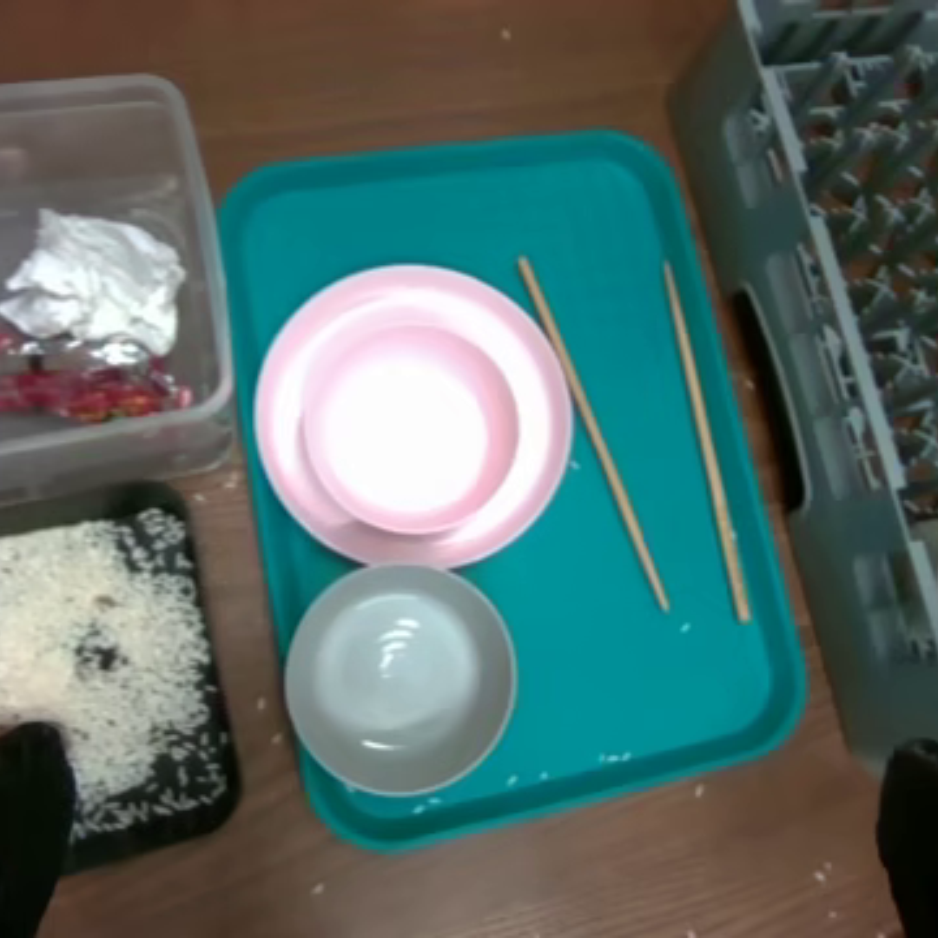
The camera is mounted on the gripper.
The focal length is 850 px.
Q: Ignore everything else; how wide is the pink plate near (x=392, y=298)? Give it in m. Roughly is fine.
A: 0.19m or so.
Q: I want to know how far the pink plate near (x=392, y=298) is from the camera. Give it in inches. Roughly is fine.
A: 20in.
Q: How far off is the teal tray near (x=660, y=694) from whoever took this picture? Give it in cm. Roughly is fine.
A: The teal tray near (x=660, y=694) sits about 51cm away.
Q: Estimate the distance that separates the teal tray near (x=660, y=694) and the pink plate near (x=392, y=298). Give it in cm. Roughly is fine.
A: It's about 29cm.
